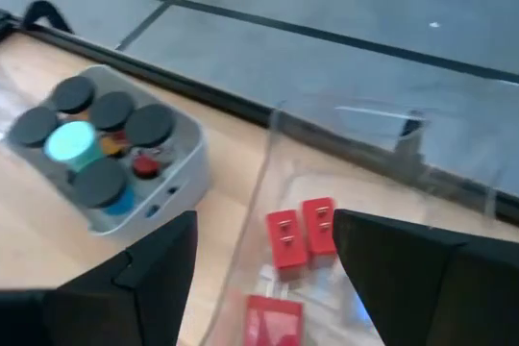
In tool terms, how much left/right and up/down until the tool tip points at the red charger block at 274,315?
1) 0.016m to the right, then 0.139m down 2) 0.016m to the right, then 0.139m up
-> 1
Relative to the gripper, is the red rectangle at 316,208 on the left?
1) Yes 2) No
-> 2
Measured only along the gripper's pointing direction, how far away from the fingertips is the red charger block at 274,315?
1) 0.029m 2) 0.054m 3) 0.098m 4) 0.181m
-> 3
how much further does the gripper need to advance to be level with the red rectangle at 316,208
1) 0.408m 2) 0.139m 3) 0.238m
-> 2
